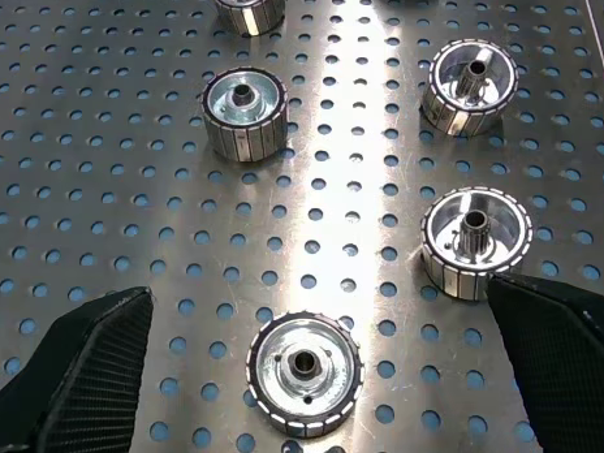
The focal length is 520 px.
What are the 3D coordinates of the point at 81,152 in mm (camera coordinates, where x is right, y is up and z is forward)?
(-105, 35, 238)

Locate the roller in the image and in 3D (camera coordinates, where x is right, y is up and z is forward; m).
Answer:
[302, 372], at (0.000, -0.049, 0.174)

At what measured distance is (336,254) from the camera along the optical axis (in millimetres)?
213

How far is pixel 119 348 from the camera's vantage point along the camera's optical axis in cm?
8.5

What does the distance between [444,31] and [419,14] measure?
0.017m

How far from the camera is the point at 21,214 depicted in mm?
224

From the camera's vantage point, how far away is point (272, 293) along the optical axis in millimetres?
205

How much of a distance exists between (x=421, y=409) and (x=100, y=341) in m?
0.139

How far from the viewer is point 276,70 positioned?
260 mm

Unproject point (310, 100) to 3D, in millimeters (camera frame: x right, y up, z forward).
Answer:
(4, 61, 251)

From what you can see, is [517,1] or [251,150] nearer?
[251,150]

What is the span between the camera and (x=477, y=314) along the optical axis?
20.2cm

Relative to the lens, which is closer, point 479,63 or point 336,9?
point 479,63

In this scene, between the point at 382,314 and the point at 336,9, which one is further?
the point at 336,9

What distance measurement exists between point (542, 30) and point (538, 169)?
8.8 centimetres

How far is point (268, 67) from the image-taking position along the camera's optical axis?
0.262m

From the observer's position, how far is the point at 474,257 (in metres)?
0.190

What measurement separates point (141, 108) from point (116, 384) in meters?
0.194
